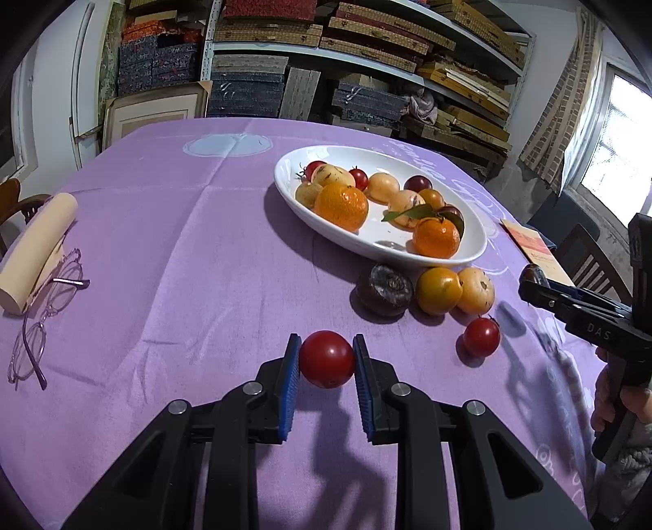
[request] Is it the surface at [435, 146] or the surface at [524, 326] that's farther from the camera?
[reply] the surface at [435, 146]
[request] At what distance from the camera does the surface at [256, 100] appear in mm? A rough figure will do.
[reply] about 1031 millimetres
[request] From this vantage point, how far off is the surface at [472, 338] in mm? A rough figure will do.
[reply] about 161 millimetres
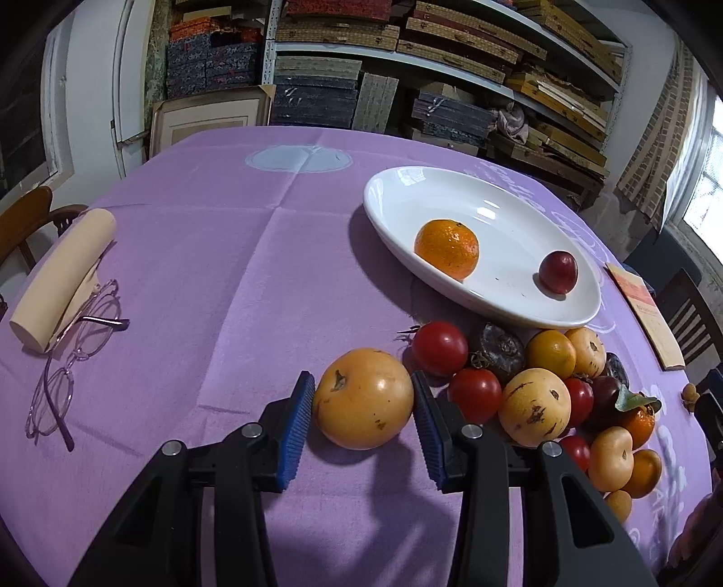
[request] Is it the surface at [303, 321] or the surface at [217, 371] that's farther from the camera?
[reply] the surface at [303, 321]
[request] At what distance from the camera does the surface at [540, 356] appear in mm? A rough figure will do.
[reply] about 146 millimetres
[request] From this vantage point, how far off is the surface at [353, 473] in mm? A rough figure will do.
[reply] about 113 millimetres
